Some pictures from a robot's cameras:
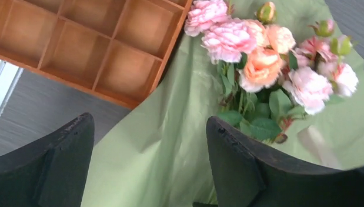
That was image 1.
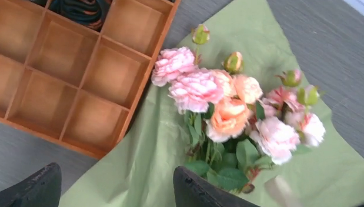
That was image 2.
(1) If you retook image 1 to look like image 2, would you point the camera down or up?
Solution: up
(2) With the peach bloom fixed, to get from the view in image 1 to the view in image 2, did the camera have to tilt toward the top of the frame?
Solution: yes
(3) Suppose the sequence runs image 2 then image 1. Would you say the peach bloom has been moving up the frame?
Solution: yes
